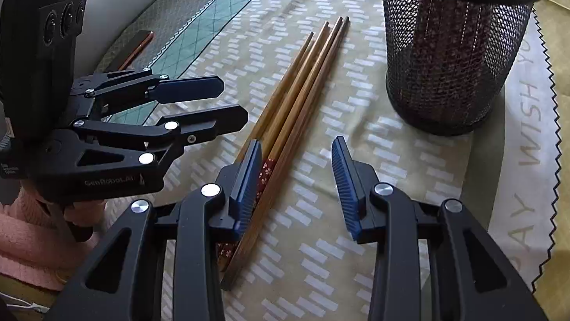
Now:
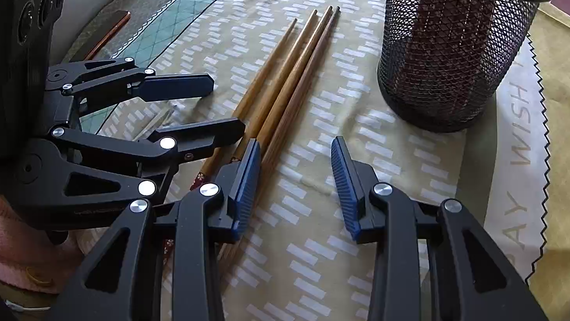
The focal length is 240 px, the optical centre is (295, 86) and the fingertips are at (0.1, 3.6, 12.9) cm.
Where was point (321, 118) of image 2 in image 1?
[332, 126]
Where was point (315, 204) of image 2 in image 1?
[326, 206]
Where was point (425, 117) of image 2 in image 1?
[430, 122]
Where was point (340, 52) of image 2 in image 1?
[350, 63]
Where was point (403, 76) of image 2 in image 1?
[407, 84]
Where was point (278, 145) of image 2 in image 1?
[291, 153]
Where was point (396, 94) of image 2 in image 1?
[402, 100]
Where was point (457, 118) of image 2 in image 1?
[462, 121]
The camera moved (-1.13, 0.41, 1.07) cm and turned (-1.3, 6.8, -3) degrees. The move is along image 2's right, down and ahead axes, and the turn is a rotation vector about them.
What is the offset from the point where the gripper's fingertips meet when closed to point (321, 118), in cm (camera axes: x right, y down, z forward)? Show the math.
Match in image 1: (332, 126)
Lens distortion: small
Without the rotation = (332, 126) rotated by (1.3, -6.8, 3) degrees = (301, 121)
Disparity in x = 301 - 321 = -20 px
Pixels from centre = 301 - 295 = 6 px
Depth = (focal length * move right - pixels from centre * move ahead) / disparity = (240 * (-1.13) - 6 * 1.07) / (-20) = (-271.2 - 6.42) / (-20) = -277.62 / (-20) = 13.9 cm
Right of the camera = (x - centre x) * depth / focal length = (321 - 295) * 13.9 / 240 = 1.5 cm
Down from the camera = (y - centre y) * depth / focal length = (118 - 86) * 13.9 / 240 = 1.9 cm
From the fingertips = (right, down, depth) - fingertips = (1.5, 1.9, 13.9) - (0.1, 3.6, 12.9) = (1.4, -1.7, 1.0) cm
If I closed now, would that point be between the fingertips? maybe
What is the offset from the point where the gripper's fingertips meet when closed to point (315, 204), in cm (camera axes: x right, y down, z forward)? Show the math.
Match in image 1: (326, 206)
Lens distortion: large, but it mostly cancels out here
Without the rotation = (326, 206) rotated by (1.3, -6.8, 3) degrees = (291, 199)
Disparity in x = 291 - 315 = -24 px
Pixels from centre = 291 - 295 = -4 px
Depth = (focal length * move right - pixels from centre * move ahead) / disparity = (240 * (-1.13) - (-4) * 1.07) / (-24) = (-271.2 - (-4.28)) / (-24) = -266.92 / (-24) = 11.1 cm
Right of the camera: about 1.0 cm
Down from the camera: about 5.9 cm
From the fingertips = (right, down, depth) - fingertips = (1.0, 5.9, 11.1) - (0.1, 3.6, 12.9) = (0.9, 2.3, -1.8) cm
If I closed now, would that point be between the fingertips? maybe
